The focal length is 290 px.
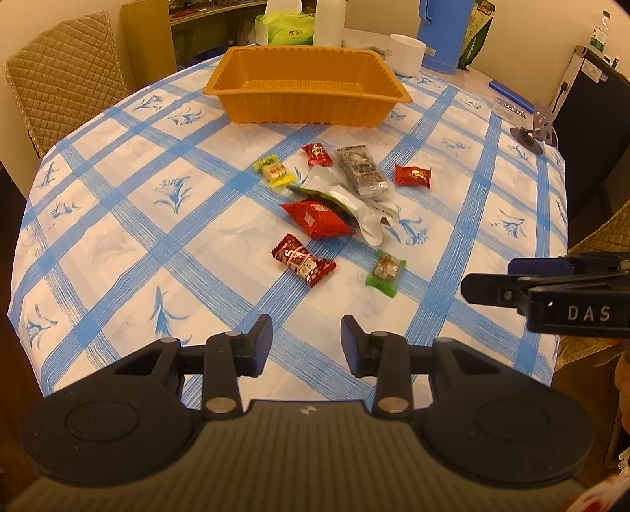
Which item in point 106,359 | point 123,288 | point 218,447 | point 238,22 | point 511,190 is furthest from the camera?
point 238,22

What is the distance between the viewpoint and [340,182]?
0.33 meters

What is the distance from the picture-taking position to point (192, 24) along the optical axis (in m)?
1.06

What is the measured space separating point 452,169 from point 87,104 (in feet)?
3.85

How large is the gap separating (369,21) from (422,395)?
5.100ft

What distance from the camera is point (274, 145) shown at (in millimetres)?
360

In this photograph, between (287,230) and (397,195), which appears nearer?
(287,230)

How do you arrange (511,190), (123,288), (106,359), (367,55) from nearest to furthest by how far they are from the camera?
(106,359) → (123,288) → (511,190) → (367,55)

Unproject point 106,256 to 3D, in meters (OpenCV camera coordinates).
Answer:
(-0.209, 0.008, 0.254)

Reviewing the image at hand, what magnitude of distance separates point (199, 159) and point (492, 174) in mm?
420

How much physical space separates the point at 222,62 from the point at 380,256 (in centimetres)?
38.5

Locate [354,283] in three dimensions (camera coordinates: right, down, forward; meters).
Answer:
(0.042, 0.031, 0.258)

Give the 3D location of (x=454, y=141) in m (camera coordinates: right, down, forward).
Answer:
(0.238, -0.173, 0.409)

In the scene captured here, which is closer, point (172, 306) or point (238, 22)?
point (172, 306)

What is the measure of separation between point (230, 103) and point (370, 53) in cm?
29.1

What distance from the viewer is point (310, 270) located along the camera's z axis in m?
0.24

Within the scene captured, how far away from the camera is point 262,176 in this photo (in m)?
0.33

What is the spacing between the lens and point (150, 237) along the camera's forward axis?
0.891 feet

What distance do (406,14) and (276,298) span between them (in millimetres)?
1433

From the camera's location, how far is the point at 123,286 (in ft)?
0.78

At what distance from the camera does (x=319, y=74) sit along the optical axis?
1.558 feet

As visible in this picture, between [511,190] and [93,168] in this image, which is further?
[511,190]

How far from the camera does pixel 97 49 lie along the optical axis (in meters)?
0.66
